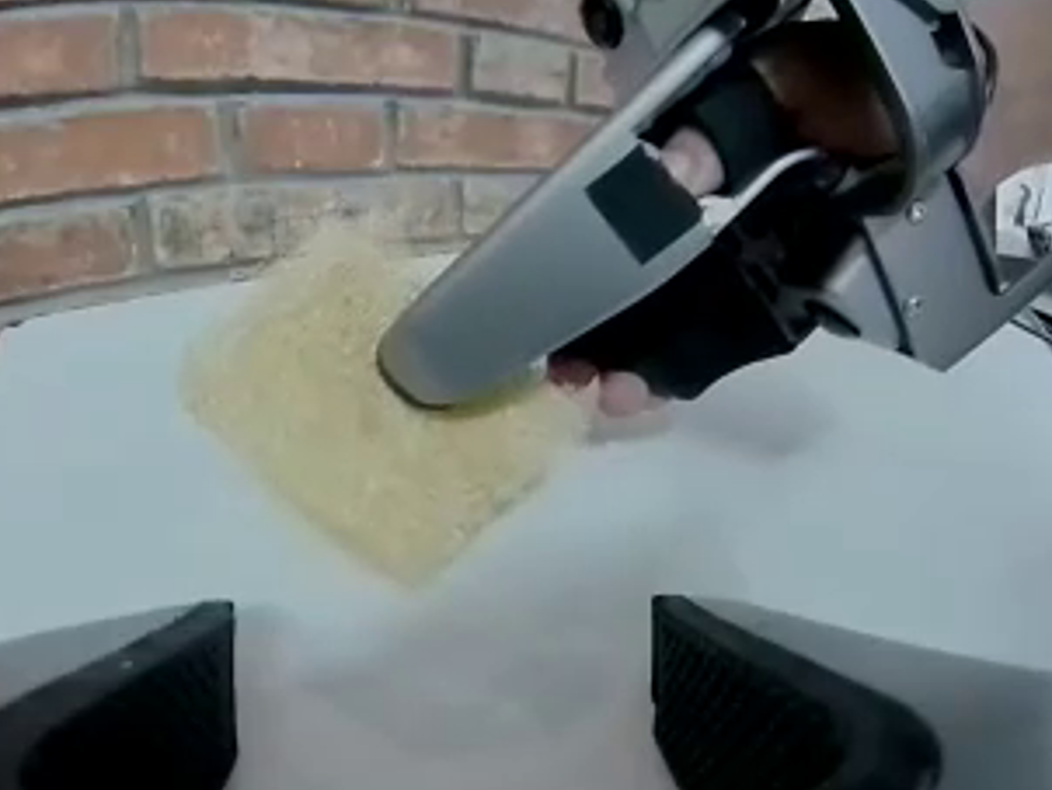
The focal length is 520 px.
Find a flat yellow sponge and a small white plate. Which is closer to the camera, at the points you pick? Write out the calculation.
Flat yellow sponge: at (336, 440), depth ≈ 13.2 cm
Small white plate: at (454, 680), depth ≈ 11.1 cm
Compare the depths: 11.1 < 13.2
Answer: small white plate
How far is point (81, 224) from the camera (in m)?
0.285
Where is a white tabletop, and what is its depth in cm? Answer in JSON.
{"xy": [74, 475], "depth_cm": 16.4}
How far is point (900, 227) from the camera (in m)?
0.114
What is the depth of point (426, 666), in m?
0.114
